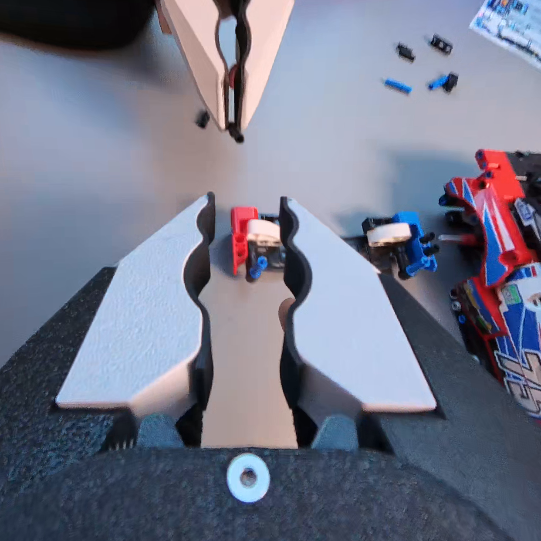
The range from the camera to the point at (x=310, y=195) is 23.8 centimeters.
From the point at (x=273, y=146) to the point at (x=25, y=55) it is 18.4 centimeters.
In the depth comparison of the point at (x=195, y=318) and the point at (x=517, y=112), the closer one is the point at (x=195, y=318).
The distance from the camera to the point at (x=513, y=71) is 36.1 centimeters.
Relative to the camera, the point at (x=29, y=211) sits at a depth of 18.5 centimeters.
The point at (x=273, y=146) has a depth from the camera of 24.5 centimeters.
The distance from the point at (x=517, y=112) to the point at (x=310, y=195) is 25.1 centimeters.
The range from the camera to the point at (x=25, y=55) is 21.8 centimeters.
